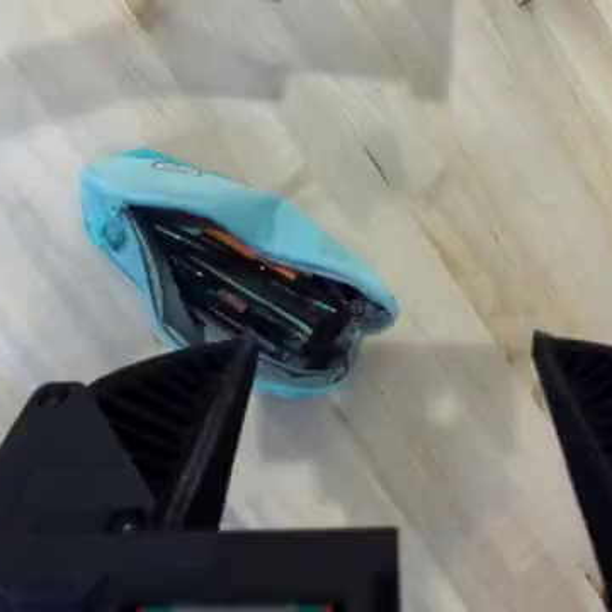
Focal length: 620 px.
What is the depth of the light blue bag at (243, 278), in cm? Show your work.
Physical span: about 21.2 cm
Endpoints: (81, 200), (364, 337)
Span in the image = sqrt((364 - 81)^2 + (337 - 200)^2) = 314 px
Distance from the camera = focal length * physical span / span in the image = 620 * 21.2 / 314 = 41.9 cm
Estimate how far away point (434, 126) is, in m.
0.493
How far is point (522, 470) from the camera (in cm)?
49.6
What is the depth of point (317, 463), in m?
0.475
